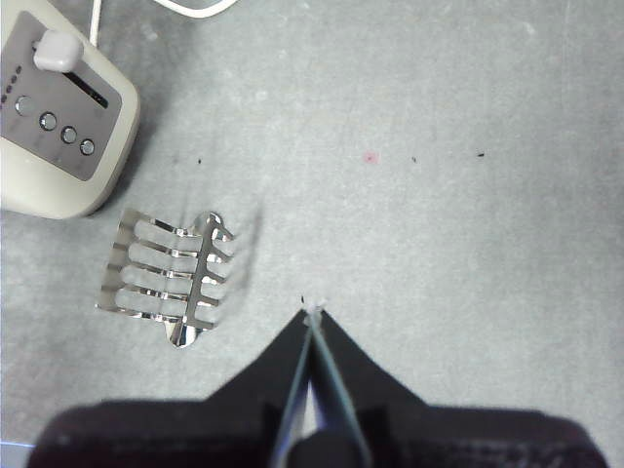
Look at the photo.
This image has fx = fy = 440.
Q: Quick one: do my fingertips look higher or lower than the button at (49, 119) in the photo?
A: Lower.
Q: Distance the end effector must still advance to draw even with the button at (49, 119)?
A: 21.0cm.
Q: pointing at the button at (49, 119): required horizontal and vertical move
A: Left by 19.4cm / up by 3.4cm.
